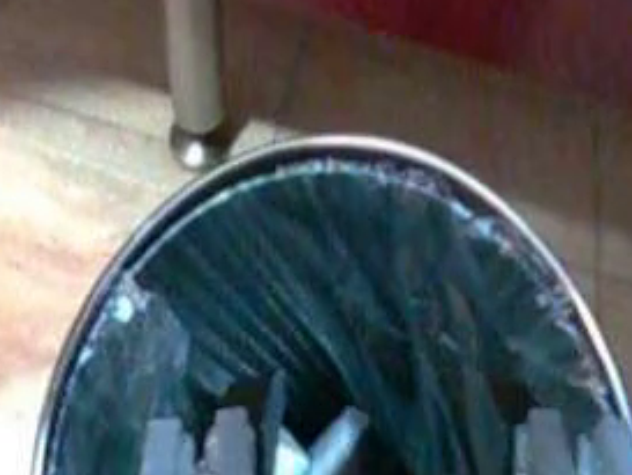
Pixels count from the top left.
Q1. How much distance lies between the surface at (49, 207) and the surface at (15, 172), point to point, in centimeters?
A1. 4.4 centimeters

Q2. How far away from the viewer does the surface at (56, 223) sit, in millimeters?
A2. 649 millimeters

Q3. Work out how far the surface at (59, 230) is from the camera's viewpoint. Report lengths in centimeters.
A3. 64.6 centimeters

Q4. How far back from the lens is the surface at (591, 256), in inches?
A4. 26.5 inches

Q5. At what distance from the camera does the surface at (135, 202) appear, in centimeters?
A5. 66.5 centimeters

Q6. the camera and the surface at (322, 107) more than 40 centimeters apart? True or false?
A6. True

